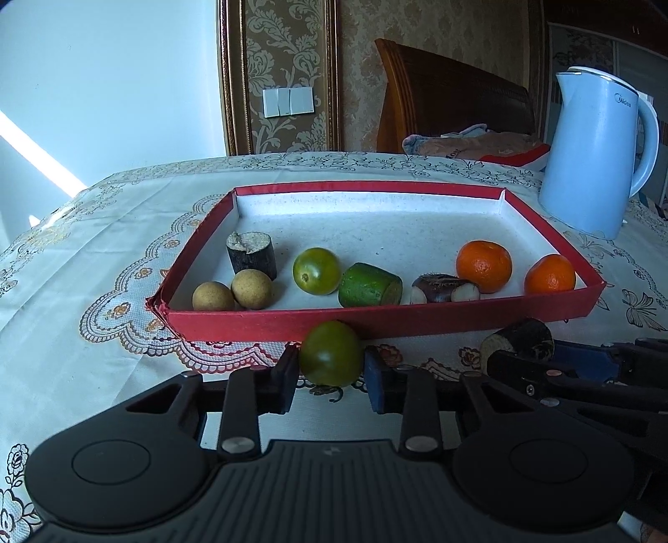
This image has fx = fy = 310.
farther from viewpoint the red tray at column 376, row 324 vs the green fruit at column 331, row 353 = red tray
line length the green fruit at column 331, row 353 to the red tray at column 376, row 324 (centimeters) = 4
direct distance the surface at column 225, row 39–the surface at column 523, row 282 (centimeters) = 88
the surface at column 398, row 106 distance from lens (centimeters) = 104
